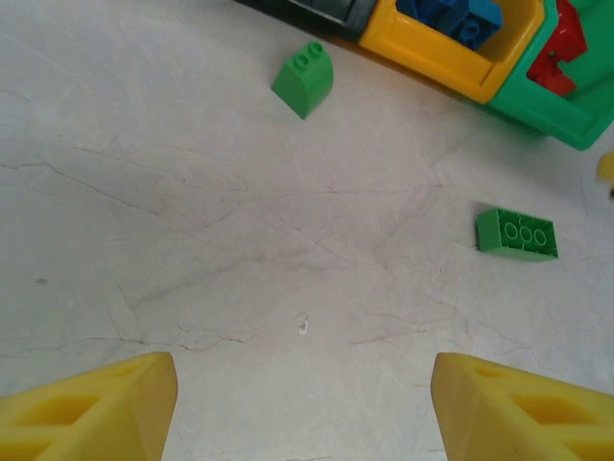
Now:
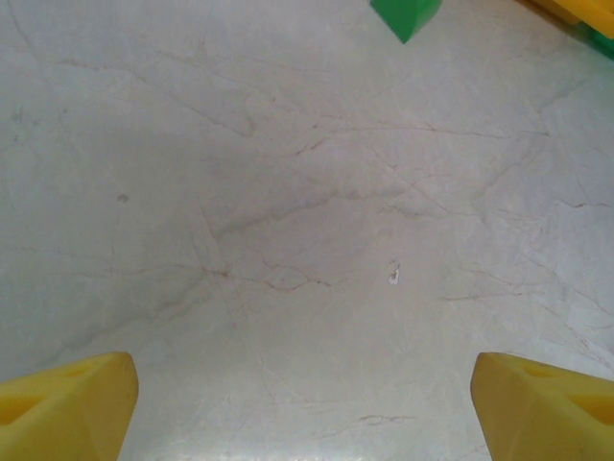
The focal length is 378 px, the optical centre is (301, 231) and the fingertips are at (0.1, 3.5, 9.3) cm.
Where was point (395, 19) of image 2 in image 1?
[294, 100]
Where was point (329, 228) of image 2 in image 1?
[239, 289]
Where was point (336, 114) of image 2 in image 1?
[242, 187]
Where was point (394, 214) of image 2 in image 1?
[301, 271]
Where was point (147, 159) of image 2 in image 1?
[64, 244]
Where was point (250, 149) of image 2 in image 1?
[163, 226]
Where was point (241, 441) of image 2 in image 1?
out of view
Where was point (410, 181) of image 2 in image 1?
[314, 240]
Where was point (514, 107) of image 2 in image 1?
[409, 164]
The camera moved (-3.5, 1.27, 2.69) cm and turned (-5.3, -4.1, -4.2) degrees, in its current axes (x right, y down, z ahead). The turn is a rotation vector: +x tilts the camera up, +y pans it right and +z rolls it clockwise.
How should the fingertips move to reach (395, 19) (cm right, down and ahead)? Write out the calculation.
Match in image 1: (294, 100)
Lens distortion: small
Without the rotation = (294, 100) rotated by (5.3, 4.1, 4.2) degrees = (333, 60)
Shift in x = 333 - 395 = -62 px
Pixels from centre = 333 - 301 = 32 px
Depth = (focal length * move right - pixels from centre * move ahead) / shift = (378 * (-3.5) - 32 * 2.69) / (-62) = (-1323 - 86.08) / (-62) = -1409.08 / (-62) = 22.7 cm
Right of the camera ~ 5.7 cm
Down from the camera ~ -12.9 cm
Offset = (right, down, depth) - fingertips = (5.7, -12.9, 22.7) - (0.1, 3.5, 9.3) = (5.6, -16.4, 13.4) cm
Between the fingers? no
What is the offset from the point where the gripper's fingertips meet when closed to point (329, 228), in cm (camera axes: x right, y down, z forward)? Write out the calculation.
Match in image 1: (239, 289)
Lens distortion: small
Without the rotation = (239, 289) rotated by (5.3, 4.1, 4.2) degrees = (264, 250)
Shift in x = 264 - 329 = -65 px
Pixels from centre = 264 - 301 = -37 px
Depth = (focal length * move right - pixels from centre * move ahead) / shift = (378 * (-3.5) - (-37) * 2.69) / (-65) = (-1323 - (-99.53)) / (-65) = -1223.47 / (-65) = 18.8 cm
Right of the camera = (x - centre x) * depth / focal length = (329 - 301) * 18.8 / 378 = 1.4 cm
Down from the camera = (y - centre y) * depth / focal length = (228 - 231) * 18.8 / 378 = -0.1 cm
Offset = (right, down, depth) - fingertips = (1.4, -0.1, 18.8) - (0.1, 3.5, 9.3) = (1.3, -3.6, 9.5) cm
Between the fingers? no
